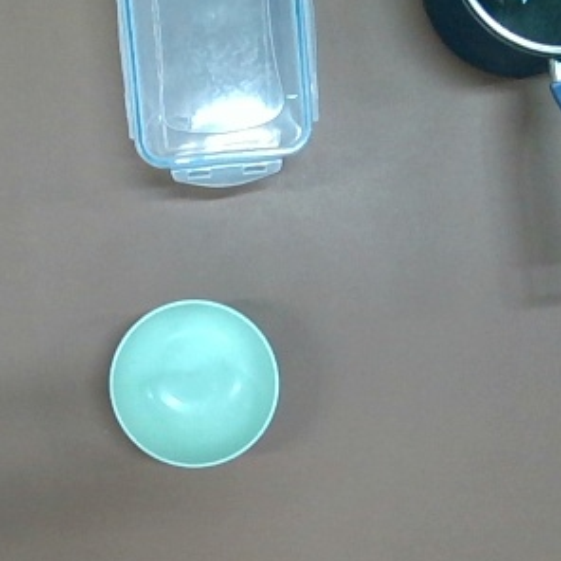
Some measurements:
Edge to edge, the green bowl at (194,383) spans 14.0 cm.
